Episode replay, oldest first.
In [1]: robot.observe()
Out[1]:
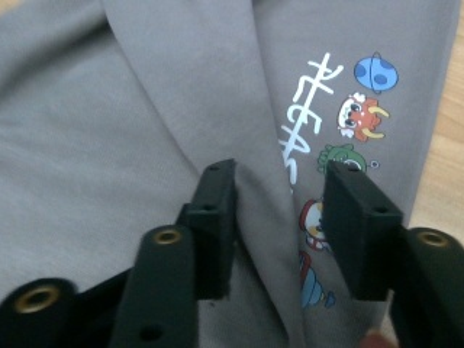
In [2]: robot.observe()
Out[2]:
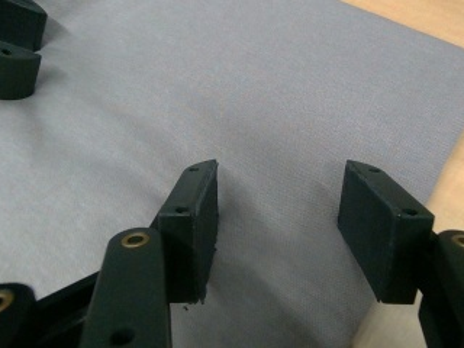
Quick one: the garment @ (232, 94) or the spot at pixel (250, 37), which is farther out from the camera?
the spot at pixel (250, 37)
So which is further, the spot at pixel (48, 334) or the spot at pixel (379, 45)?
the spot at pixel (379, 45)
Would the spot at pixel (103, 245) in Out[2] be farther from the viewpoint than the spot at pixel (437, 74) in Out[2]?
no
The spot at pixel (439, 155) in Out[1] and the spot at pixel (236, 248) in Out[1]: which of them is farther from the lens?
the spot at pixel (439, 155) in Out[1]
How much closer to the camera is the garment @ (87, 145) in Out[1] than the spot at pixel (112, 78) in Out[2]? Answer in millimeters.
32 mm
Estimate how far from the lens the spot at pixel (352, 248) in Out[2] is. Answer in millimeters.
84 mm
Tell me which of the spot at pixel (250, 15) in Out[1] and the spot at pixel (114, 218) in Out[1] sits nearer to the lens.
the spot at pixel (114, 218) in Out[1]
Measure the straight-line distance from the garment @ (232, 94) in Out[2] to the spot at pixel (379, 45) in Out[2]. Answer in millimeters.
76 mm
